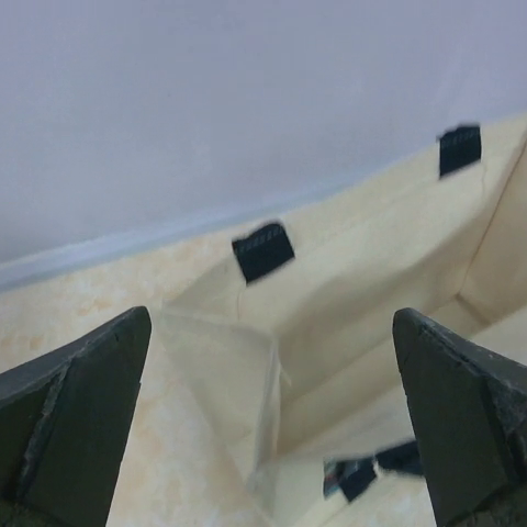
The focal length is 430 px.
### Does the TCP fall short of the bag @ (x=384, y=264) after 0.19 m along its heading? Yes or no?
no

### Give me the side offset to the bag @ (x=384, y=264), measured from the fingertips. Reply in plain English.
About 0.093 m right, I think.

